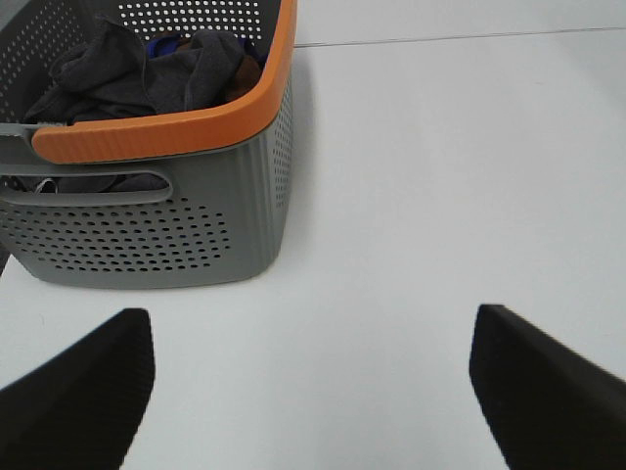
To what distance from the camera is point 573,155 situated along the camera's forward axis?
529 millimetres

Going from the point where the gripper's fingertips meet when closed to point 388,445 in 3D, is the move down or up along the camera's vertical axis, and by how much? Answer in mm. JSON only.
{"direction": "down", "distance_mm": 129}

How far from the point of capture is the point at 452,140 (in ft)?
1.814

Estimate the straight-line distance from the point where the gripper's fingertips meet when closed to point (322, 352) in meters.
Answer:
0.277

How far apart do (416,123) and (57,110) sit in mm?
383

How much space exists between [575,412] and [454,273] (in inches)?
14.28

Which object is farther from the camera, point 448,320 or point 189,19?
point 189,19

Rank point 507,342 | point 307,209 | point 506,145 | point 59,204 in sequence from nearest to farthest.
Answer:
point 507,342, point 59,204, point 307,209, point 506,145

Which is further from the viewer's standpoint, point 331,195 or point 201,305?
point 331,195

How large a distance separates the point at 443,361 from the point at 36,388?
1.124ft

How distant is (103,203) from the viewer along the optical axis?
0.331 meters

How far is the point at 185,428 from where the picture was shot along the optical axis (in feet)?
1.153

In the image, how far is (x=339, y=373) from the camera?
374 mm

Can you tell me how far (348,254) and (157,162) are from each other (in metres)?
0.208

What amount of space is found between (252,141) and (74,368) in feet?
0.790

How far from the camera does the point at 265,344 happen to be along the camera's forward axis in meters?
0.393

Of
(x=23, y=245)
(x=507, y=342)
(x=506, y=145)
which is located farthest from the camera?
(x=506, y=145)

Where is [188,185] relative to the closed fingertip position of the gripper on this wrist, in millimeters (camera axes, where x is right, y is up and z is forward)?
(-83, 51, 207)

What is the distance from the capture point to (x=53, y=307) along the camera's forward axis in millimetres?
424

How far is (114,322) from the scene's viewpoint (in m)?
0.106

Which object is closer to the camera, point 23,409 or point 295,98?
point 23,409

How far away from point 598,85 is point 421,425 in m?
0.499

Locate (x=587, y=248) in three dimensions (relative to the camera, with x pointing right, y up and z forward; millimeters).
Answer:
(252, -31, 445)

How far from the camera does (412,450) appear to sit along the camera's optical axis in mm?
335

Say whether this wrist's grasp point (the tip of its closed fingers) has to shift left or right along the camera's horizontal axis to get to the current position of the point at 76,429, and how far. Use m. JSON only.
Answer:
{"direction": "left", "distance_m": 0.040}

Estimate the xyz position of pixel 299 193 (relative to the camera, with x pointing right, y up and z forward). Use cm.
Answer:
(-1.2, 2.1, 50.6)

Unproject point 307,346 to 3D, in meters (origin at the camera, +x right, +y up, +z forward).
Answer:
(-0.003, -0.107, 0.390)
